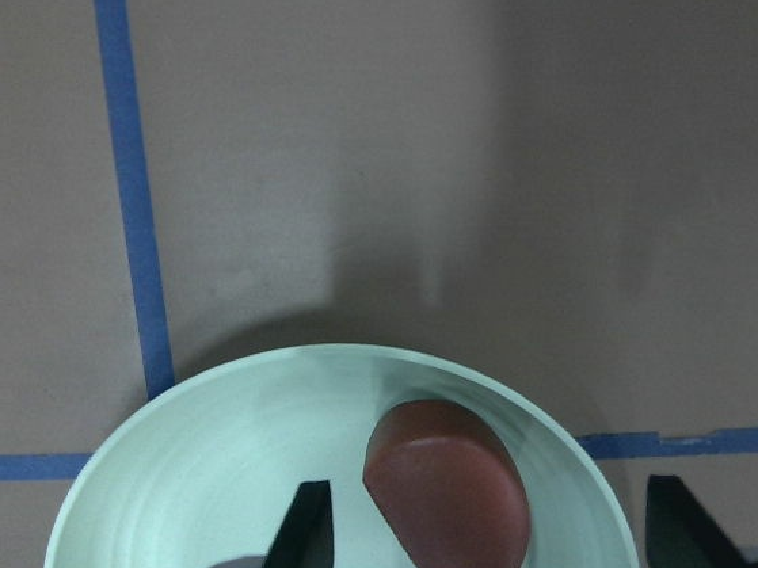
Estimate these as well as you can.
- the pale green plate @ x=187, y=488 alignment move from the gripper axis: left: 10.0 cm and down: 2.2 cm
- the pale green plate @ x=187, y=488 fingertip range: 11.7 cm
